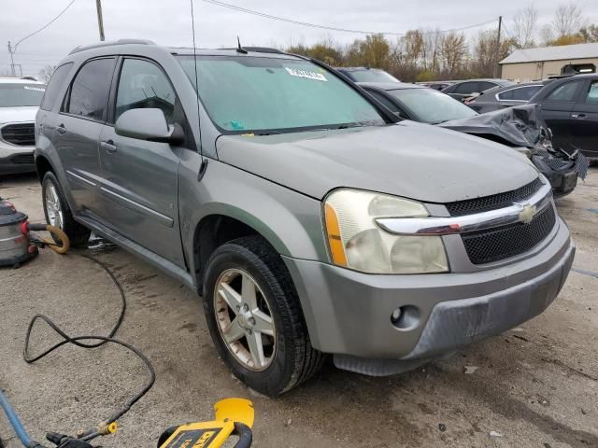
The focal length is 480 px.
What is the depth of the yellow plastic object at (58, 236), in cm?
455.1
